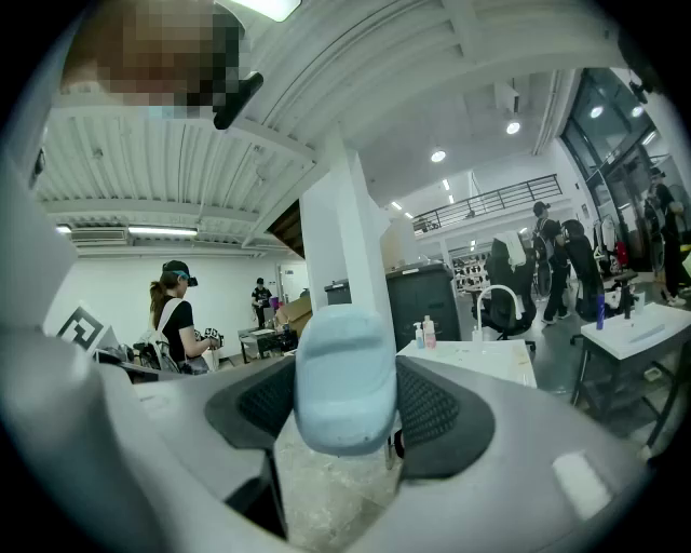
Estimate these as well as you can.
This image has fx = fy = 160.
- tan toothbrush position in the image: no tan toothbrush visible
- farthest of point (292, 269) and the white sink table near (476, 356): point (292, 269)
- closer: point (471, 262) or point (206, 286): point (206, 286)
